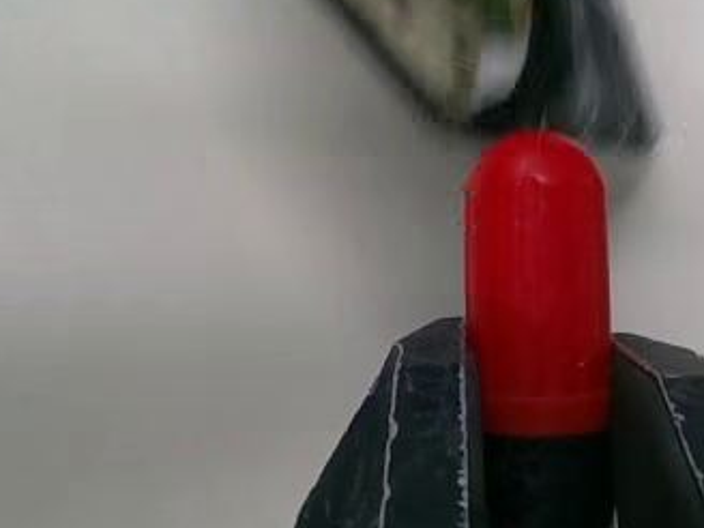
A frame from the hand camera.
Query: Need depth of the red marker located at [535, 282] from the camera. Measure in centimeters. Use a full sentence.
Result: Relative to the camera, the red marker located at [535, 282] sits at a depth of 8.9 centimeters.
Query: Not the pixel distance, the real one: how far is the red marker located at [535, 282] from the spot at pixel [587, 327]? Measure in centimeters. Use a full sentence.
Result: The actual distance between the red marker located at [535, 282] and the spot at pixel [587, 327] is close to 0.7 centimeters.
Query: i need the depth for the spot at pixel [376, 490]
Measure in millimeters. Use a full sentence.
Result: Relative to the camera, the spot at pixel [376, 490] sits at a depth of 66 millimeters.
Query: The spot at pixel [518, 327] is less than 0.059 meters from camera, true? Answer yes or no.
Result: no
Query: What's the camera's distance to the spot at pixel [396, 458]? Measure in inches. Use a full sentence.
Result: Measured from the camera, the spot at pixel [396, 458] is 2.7 inches away.
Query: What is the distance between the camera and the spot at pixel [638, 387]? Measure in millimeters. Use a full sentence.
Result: The z-distance from the camera to the spot at pixel [638, 387] is 80 millimeters.
